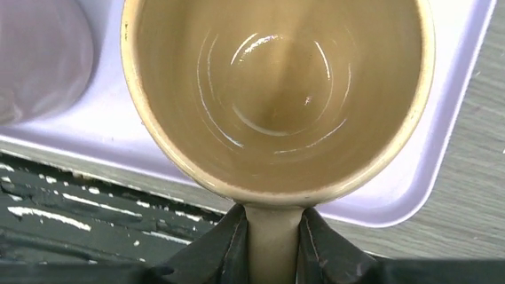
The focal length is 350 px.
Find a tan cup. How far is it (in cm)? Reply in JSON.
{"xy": [279, 64], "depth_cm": 16.2}
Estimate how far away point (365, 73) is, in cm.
13.7
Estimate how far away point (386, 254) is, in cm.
23.7
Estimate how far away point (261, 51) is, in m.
0.160
